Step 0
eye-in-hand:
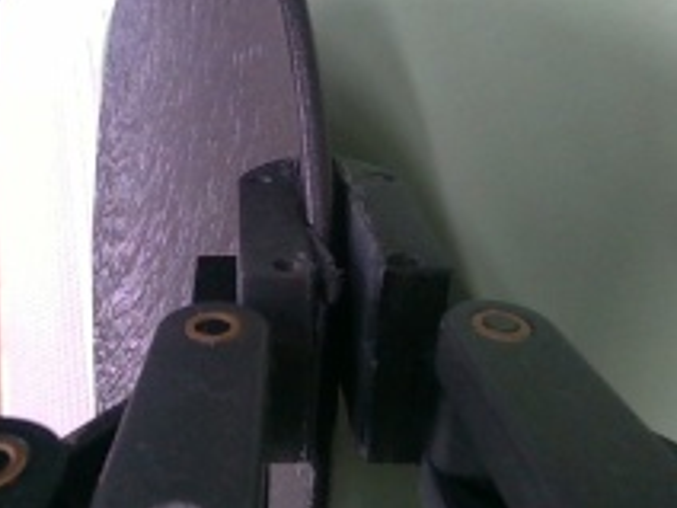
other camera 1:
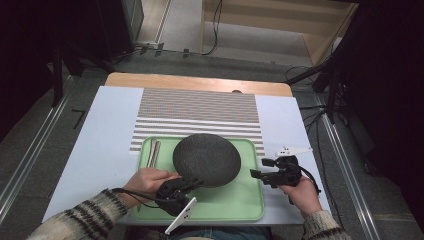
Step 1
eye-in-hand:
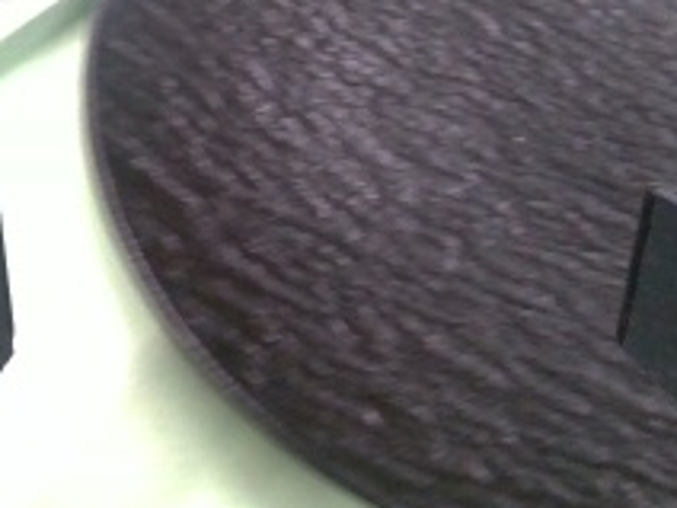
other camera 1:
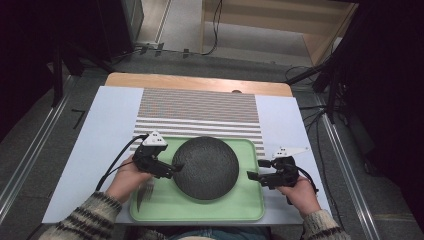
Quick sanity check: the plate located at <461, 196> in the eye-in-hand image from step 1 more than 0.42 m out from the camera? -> No
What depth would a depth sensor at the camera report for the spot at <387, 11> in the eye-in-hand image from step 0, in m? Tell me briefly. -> 0.179 m.
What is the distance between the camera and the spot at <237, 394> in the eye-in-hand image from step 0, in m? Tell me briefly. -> Depth: 0.065 m.
